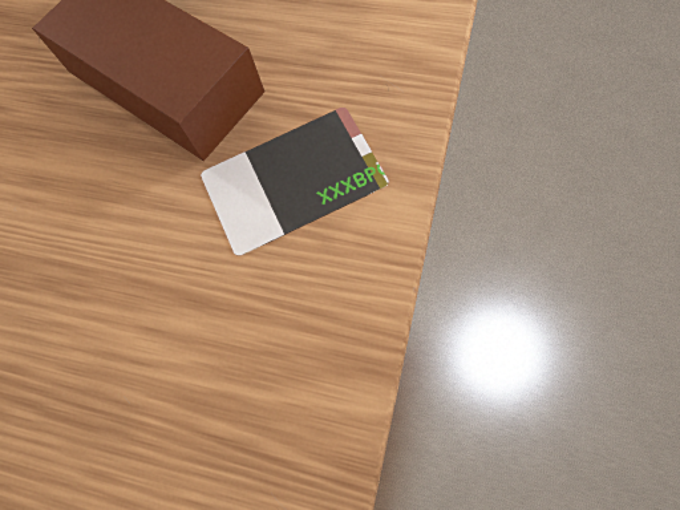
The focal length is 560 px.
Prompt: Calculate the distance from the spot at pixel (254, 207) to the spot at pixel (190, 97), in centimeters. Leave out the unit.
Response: 6.1

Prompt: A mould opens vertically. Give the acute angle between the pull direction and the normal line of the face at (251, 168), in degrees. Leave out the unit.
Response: 0

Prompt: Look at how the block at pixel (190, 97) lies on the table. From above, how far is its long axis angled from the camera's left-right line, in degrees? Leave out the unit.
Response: 37

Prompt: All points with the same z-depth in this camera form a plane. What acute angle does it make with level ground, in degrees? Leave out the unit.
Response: 21

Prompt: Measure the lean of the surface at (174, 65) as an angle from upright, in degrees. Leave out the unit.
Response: 90

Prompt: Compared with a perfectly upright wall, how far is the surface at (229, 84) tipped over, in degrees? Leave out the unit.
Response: 0

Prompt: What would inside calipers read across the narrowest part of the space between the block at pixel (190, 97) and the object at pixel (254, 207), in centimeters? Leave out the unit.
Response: 0.6

